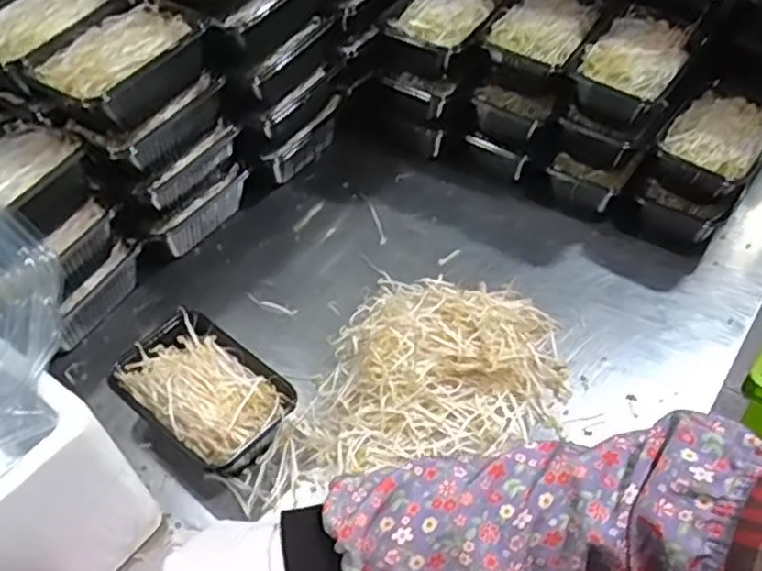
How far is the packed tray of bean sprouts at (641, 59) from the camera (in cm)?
85.7
